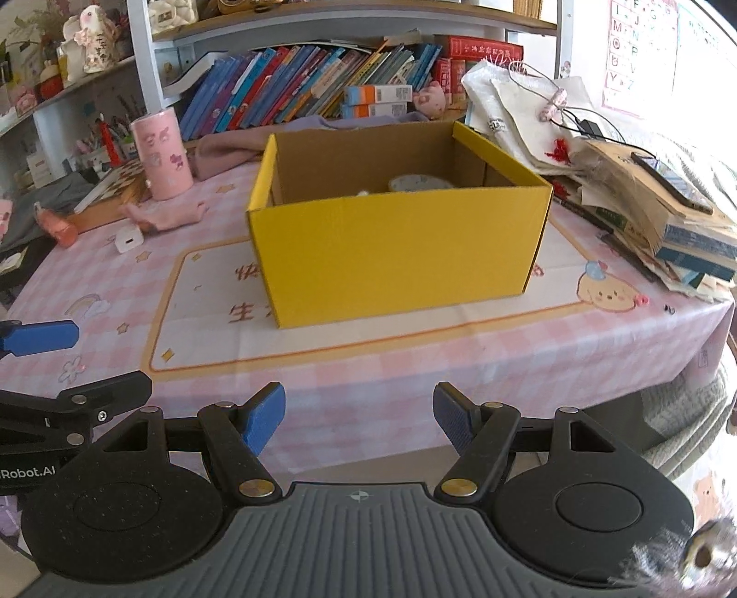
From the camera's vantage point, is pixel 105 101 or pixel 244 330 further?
pixel 105 101

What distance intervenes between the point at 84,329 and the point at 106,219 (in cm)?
29.7

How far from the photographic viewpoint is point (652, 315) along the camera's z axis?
282 millimetres

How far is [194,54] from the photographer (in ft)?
2.24

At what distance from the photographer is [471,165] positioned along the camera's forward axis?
1.200 ft

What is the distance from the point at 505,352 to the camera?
0.872 ft

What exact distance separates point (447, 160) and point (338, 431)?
35.3cm

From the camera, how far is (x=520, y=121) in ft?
1.61

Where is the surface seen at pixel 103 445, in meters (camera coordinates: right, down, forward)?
(-0.057, 0.031, 0.057)

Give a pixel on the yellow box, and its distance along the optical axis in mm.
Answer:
[396, 257], 258 mm

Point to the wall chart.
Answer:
(645, 51)

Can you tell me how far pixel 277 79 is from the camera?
63.5 centimetres

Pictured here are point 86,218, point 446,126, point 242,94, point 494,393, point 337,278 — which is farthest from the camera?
point 242,94

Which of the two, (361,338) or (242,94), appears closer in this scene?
(361,338)

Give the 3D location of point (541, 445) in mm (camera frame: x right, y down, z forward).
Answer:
(46, 35, 72)

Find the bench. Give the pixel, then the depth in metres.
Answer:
(414,368), 0.262 metres

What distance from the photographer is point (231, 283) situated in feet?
1.14

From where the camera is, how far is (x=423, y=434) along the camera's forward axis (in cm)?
32.5

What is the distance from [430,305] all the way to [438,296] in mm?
12

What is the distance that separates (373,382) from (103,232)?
1.785 ft
